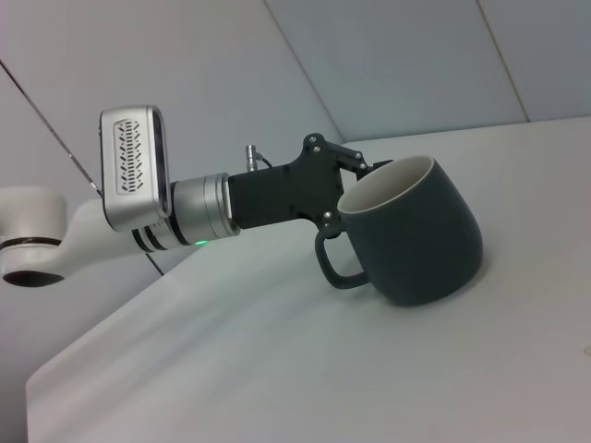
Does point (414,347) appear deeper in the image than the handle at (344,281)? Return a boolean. False
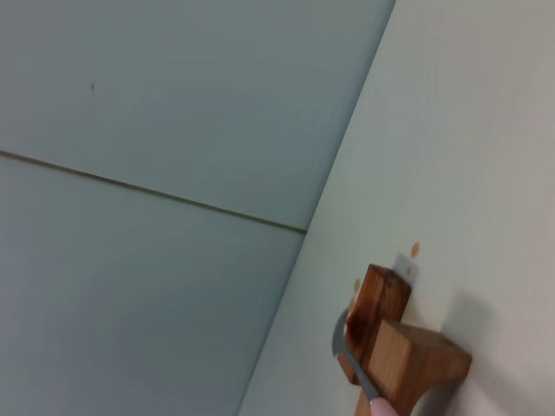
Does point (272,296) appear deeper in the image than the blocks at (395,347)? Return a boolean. True
